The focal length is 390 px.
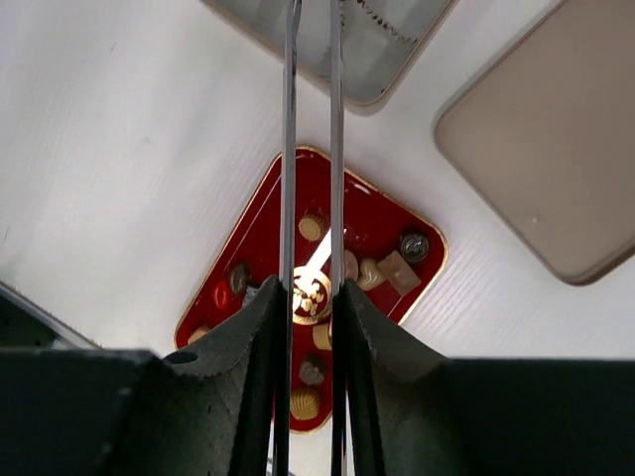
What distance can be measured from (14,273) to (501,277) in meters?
0.480

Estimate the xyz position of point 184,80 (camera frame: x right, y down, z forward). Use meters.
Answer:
(-0.118, -0.138, 0.339)

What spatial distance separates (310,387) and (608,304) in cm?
27.4

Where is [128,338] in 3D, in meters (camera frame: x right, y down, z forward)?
(-0.196, 0.104, 0.398)

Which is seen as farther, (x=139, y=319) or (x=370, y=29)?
(x=139, y=319)

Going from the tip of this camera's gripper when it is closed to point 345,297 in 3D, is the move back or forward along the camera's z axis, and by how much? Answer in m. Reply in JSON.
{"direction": "back", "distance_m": 0.031}

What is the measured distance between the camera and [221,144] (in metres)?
0.345

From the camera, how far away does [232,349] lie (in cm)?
7.8

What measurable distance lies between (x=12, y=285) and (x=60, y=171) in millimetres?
139

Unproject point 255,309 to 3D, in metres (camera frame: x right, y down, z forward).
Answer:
(-0.017, 0.020, 0.105)

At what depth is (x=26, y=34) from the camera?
34.9cm

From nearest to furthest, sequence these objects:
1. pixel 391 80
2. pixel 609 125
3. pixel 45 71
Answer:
pixel 391 80 → pixel 609 125 → pixel 45 71

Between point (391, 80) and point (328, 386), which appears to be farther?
point (328, 386)

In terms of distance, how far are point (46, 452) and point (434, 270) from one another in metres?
0.318

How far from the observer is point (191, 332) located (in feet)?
1.238

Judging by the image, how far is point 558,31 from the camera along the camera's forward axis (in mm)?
292

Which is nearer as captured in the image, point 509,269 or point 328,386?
point 509,269

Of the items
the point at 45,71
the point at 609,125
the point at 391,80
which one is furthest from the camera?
the point at 45,71

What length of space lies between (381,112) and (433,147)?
2.03 inches

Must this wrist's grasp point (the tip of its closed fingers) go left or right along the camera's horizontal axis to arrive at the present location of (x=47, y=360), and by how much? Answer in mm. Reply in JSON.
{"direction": "left", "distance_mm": 21}

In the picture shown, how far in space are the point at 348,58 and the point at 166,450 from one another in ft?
1.025

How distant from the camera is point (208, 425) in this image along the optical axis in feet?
0.166

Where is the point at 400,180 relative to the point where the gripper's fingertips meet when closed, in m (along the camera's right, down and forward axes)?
(0.072, -0.066, 0.181)

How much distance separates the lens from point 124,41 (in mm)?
339

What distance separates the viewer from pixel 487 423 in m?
0.030

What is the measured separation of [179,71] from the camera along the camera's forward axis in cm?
33.8

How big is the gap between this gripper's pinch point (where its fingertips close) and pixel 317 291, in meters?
0.209
